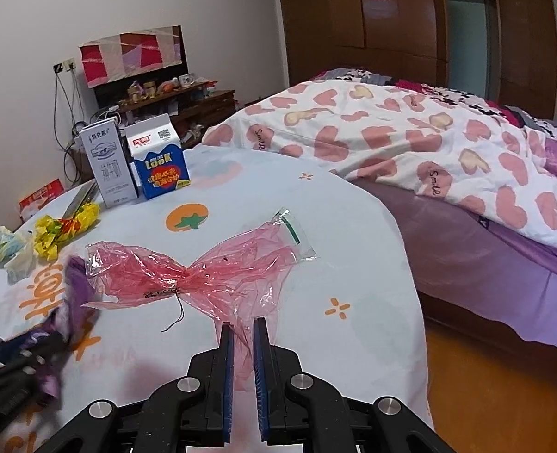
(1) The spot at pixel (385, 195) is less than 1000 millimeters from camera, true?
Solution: yes
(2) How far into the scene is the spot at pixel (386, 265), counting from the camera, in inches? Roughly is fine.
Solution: approx. 10 inches
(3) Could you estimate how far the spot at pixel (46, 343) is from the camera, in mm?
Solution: approx. 148 millimeters
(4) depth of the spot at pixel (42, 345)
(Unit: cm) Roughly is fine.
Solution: approx. 14 centimeters
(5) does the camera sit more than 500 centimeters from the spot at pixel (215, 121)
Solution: no
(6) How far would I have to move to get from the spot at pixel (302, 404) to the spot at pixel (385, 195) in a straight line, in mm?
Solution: approx. 732 millimeters
